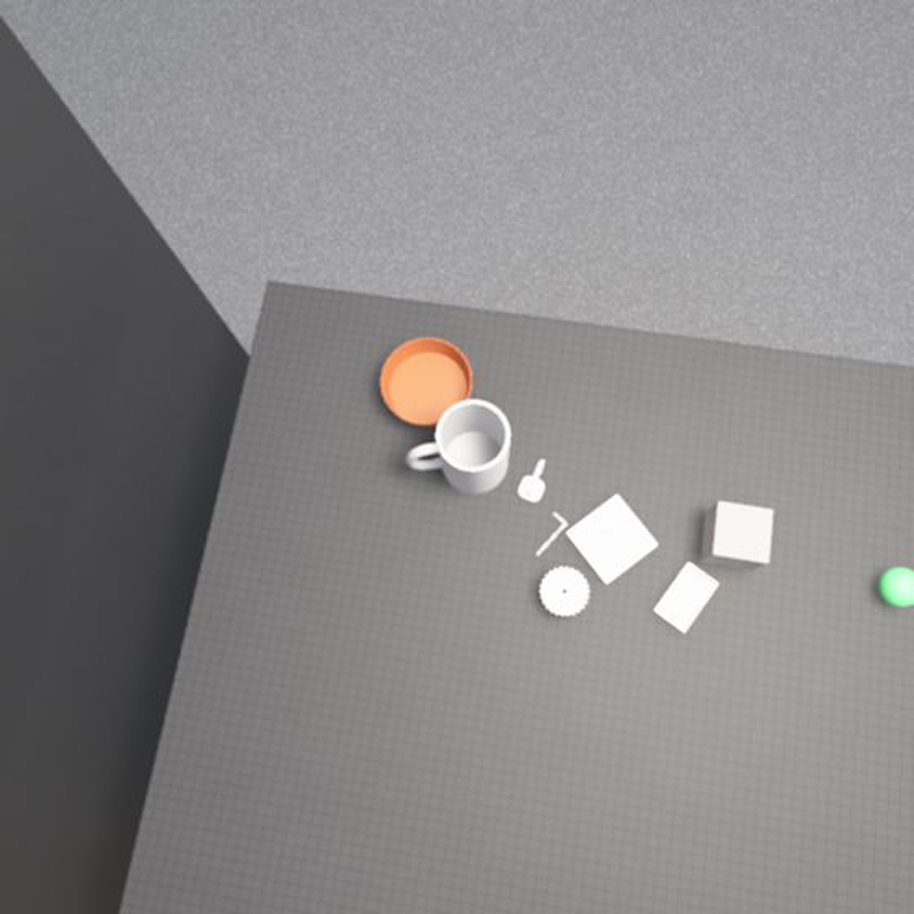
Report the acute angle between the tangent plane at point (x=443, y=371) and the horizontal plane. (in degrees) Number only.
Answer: 0
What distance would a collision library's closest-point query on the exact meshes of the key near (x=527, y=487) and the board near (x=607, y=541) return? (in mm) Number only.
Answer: 48
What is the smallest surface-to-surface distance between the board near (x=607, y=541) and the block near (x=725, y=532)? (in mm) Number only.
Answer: 49
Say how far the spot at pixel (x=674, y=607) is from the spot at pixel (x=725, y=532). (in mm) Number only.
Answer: 100
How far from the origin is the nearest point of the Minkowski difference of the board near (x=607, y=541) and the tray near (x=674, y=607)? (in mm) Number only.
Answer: 37
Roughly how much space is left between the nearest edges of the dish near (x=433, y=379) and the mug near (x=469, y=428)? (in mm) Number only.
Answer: 13
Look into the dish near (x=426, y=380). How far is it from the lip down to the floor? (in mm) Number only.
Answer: 27
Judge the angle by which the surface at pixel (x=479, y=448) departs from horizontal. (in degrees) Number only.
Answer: 0
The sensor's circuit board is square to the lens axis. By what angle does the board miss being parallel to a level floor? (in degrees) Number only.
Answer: 15
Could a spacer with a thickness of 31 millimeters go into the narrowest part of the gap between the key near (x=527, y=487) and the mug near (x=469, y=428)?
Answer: no
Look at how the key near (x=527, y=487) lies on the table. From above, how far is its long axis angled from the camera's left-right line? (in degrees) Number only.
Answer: 67
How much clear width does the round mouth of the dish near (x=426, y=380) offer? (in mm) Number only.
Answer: 99
